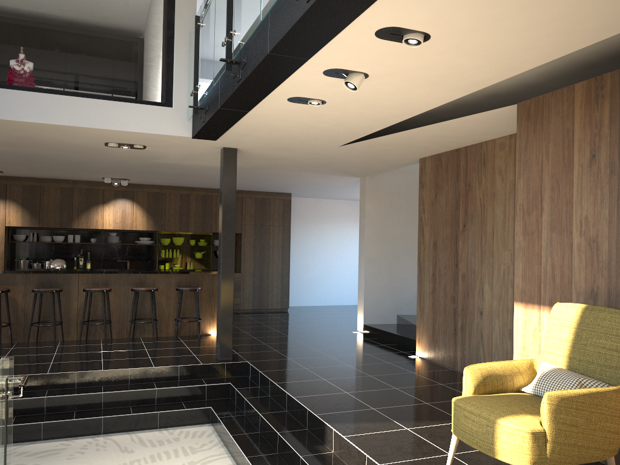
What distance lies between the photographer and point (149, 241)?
37.8ft

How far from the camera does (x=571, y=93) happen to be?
3.99m

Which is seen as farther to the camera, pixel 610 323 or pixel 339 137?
pixel 339 137

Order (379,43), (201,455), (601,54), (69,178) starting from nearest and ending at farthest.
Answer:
(379,43)
(601,54)
(201,455)
(69,178)

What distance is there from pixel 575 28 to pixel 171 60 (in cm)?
454

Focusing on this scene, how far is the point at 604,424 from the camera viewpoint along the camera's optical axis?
3.04 metres

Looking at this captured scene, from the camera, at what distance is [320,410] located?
475 cm

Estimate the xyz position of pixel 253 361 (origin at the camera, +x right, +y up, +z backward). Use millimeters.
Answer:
(-702, -1528, -6731)

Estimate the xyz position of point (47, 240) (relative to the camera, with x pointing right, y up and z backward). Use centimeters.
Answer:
(-533, 0, -1090)

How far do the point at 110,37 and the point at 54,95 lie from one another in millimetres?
22417

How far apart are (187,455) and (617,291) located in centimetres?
392

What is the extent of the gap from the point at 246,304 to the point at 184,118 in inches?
251

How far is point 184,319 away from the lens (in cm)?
856

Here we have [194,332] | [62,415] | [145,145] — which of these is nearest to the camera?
[62,415]

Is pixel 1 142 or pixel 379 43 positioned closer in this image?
pixel 379 43

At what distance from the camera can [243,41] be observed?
3.82 metres

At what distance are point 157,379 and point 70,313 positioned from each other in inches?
96.6

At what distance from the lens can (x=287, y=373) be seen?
615 cm

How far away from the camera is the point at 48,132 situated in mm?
6134

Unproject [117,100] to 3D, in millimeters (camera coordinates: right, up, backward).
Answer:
(-2152, 1551, -5990)

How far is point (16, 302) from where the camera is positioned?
303 inches

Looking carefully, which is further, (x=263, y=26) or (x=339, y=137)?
(x=339, y=137)

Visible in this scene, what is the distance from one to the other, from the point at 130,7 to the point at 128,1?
5.86ft
